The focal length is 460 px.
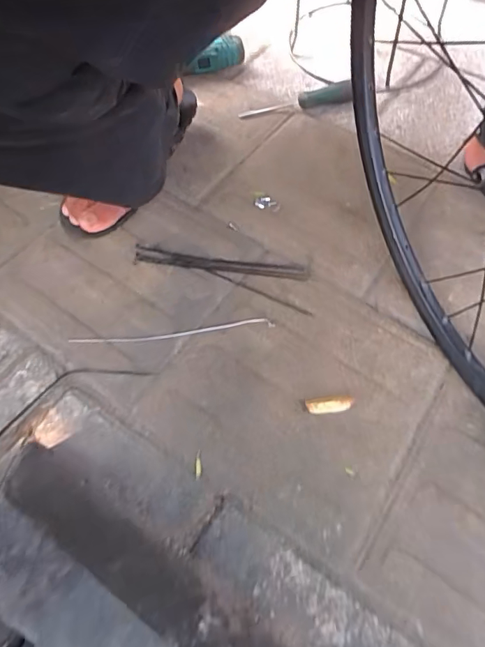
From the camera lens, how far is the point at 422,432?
1.521ft

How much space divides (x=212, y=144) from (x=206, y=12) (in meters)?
0.299

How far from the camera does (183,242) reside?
22.92 inches

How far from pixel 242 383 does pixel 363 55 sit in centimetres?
36.9

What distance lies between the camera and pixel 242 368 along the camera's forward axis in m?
0.505

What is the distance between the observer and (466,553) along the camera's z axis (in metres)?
0.413

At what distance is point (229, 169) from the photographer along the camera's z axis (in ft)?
2.112

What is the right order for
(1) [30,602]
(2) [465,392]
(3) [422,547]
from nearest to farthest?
(1) [30,602], (3) [422,547], (2) [465,392]

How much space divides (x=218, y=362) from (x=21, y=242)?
0.303 m

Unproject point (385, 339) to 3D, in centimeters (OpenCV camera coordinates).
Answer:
(16.1, 1.7, 50.8)

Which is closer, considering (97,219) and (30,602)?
(30,602)

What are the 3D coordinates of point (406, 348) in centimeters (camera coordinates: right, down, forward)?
(18.3, 2.6, 50.3)

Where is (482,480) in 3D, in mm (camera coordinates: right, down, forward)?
(228, 146, 438)

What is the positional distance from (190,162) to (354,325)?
1.086 ft

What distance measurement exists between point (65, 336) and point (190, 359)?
0.142 m

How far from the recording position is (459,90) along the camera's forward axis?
698 mm

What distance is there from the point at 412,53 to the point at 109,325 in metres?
0.685

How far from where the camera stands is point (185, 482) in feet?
1.506

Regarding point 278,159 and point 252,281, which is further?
point 278,159

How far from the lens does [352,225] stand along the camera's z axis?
58.0 centimetres

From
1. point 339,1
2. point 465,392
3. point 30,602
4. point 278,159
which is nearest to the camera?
point 30,602

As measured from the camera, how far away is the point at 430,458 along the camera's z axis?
0.451 metres

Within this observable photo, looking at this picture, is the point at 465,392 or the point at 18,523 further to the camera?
the point at 465,392
